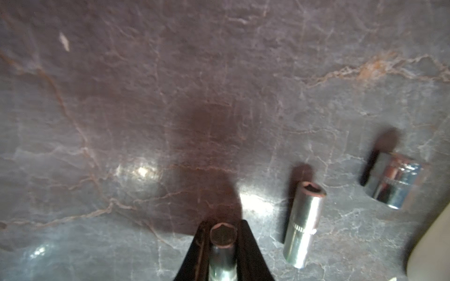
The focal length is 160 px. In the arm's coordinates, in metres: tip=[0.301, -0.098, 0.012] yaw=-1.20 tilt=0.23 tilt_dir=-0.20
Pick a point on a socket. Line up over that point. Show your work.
Socket: at (223, 253)
Where the gripper would land: (223, 228)
Error right in the picture ≈ -0.002 m
Error up in the picture ≈ 0.001 m
Picture right, in the arm's axes = (cos(yaw), sin(yaw)) = (cos(-1.20), sin(-1.20)) = (0.362, -0.932)
Picture up, in the arm's axes = (-sin(yaw), cos(yaw)) = (0.932, 0.362)
Move = error right × picture right + error up × picture up = -0.002 × (0.362, -0.932) + 0.001 × (0.932, 0.362) = (0.000, 0.002) m
Goal = tip + move = (0.301, -0.098) + (0.000, 0.002) = (0.301, -0.096) m
Length of the move = √(0.000² + 0.002²) = 0.002 m
Lined up already (within 0.02 m)? 0.002 < 0.02, so yes
